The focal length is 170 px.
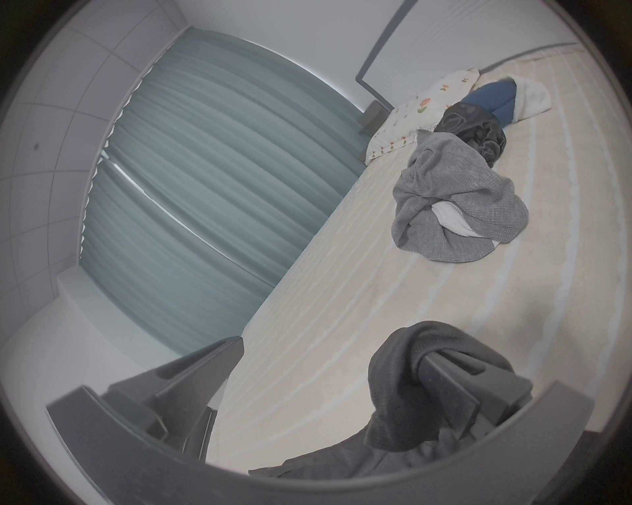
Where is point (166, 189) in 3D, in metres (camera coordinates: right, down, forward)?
(-1.295, -0.555, 1.132)

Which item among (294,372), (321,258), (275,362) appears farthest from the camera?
(321,258)

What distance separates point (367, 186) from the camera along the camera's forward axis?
753 millimetres

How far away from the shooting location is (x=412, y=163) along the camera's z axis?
0.295 meters

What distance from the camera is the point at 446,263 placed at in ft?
0.693

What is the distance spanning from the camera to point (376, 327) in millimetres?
259

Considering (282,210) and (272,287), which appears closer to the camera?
(282,210)

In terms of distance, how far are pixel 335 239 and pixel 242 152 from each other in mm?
1085

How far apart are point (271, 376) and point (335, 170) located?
139.3 centimetres

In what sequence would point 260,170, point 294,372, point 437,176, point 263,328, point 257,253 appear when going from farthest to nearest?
point 257,253
point 260,170
point 263,328
point 294,372
point 437,176

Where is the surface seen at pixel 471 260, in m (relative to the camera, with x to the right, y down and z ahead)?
(0.204, 0.010, 0.174)

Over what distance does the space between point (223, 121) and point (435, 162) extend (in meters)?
1.566

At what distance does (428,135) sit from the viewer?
268 millimetres

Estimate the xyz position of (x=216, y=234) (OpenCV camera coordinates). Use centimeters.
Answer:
(-83.6, -15.2, 131.2)

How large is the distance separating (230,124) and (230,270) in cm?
123.3

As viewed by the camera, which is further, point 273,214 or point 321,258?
point 273,214

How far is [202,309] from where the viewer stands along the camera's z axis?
1477 millimetres

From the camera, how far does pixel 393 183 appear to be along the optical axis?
52.5 cm

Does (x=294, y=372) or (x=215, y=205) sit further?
(x=215, y=205)

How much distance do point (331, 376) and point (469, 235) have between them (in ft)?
1.022

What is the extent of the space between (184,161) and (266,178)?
0.748m

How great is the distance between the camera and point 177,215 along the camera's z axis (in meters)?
1.210

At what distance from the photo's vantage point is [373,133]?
3.942ft
